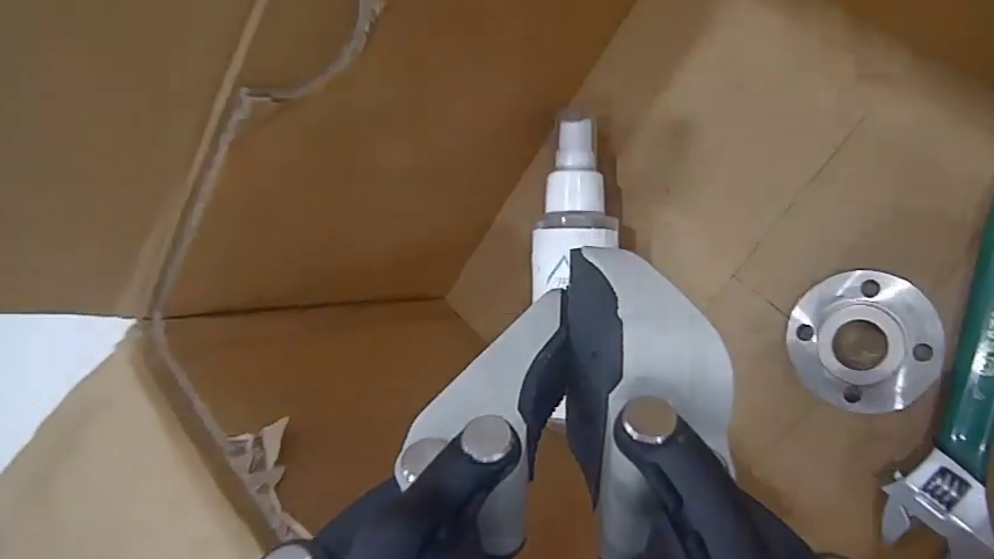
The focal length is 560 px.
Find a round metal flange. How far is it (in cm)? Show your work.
Pixel: (866, 341)
Endpoints: (786, 340), (944, 340)
Apparent size = 944 - 786 = 158 px
True size: about 5.7 cm
Distance from the camera = focal length * true size / apparent size = 560 * 5.7 / 158 = 20.2 cm
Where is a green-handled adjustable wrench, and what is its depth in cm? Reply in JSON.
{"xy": [944, 494], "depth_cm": 20.1}
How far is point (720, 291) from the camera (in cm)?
24.7
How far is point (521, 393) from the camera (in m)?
0.101
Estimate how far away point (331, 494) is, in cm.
16.9
